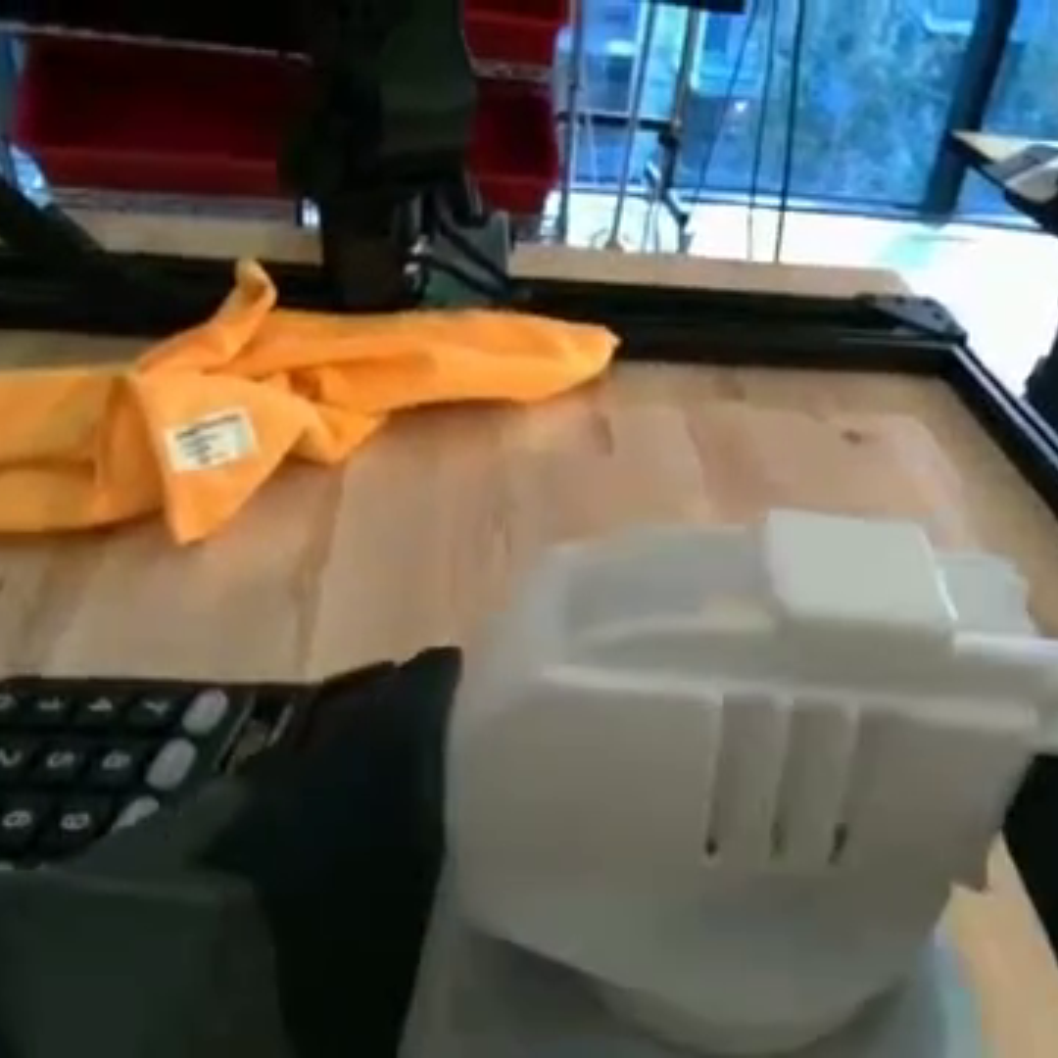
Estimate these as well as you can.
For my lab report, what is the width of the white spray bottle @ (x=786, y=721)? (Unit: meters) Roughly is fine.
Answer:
0.05 m
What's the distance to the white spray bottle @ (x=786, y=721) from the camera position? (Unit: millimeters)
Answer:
77 mm
